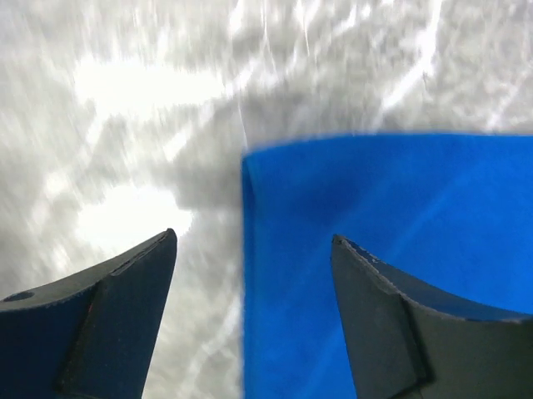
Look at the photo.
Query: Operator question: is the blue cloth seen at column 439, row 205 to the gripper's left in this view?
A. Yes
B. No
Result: B
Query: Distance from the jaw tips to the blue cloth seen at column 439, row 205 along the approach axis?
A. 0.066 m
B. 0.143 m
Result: A
